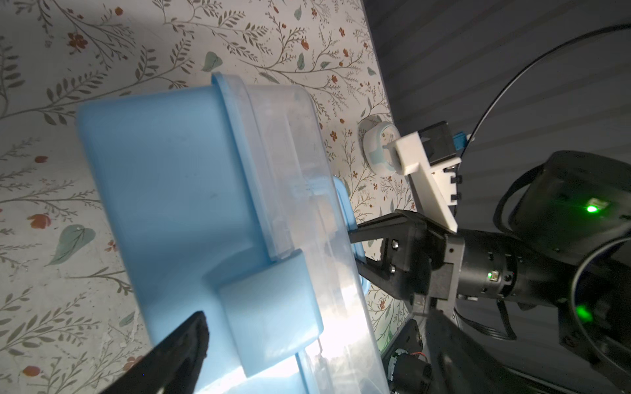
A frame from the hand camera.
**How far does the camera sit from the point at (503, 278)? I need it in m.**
Close to 0.18 m.

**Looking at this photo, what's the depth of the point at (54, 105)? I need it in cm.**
It's about 19 cm away.

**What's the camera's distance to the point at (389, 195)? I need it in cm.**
About 49 cm.

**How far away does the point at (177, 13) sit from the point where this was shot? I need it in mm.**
258 mm or so.

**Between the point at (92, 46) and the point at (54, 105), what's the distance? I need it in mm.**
Roughly 64 mm in a straight line.

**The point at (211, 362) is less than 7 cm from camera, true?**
Nope.

